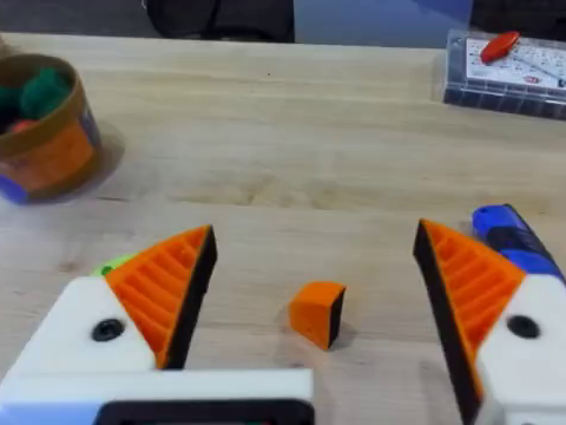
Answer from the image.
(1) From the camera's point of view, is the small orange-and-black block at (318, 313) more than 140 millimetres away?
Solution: yes
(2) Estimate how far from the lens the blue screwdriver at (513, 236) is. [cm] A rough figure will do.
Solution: 38 centimetres, roughly.
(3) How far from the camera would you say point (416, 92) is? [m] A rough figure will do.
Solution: 0.57 metres from the camera.
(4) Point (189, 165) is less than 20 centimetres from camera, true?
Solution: no
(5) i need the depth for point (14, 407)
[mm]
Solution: Maybe 100 millimetres.
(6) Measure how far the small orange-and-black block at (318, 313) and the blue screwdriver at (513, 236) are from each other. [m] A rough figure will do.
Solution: About 0.20 metres apart.
